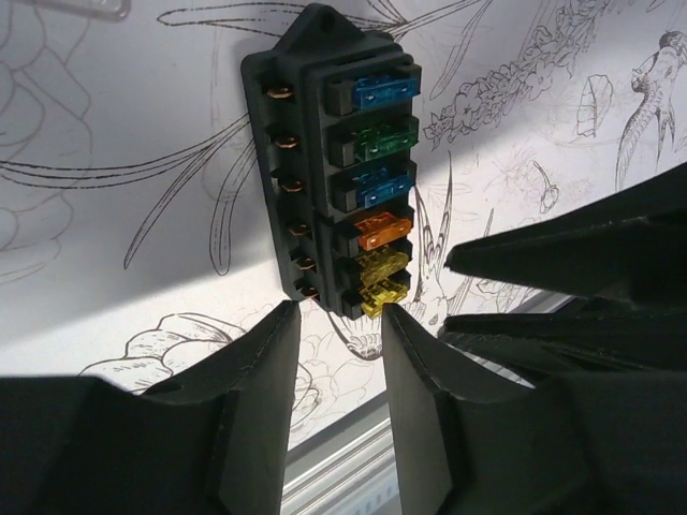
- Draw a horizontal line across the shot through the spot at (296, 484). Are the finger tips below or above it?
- Above
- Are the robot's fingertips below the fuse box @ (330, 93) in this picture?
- Yes
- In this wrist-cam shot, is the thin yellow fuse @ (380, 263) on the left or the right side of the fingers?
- Right
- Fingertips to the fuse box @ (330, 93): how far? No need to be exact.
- Approx. 7 cm
